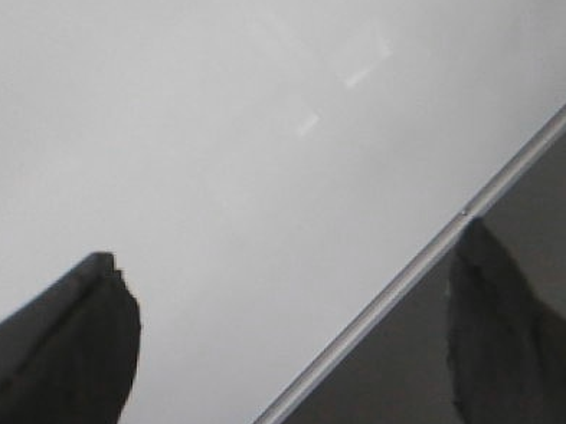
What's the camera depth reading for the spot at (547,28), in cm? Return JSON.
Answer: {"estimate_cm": 43.9}
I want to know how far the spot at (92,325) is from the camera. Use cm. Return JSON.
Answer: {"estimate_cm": 10.4}
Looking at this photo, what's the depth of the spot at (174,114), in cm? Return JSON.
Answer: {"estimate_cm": 34.8}
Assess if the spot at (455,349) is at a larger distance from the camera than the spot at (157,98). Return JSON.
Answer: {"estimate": false}
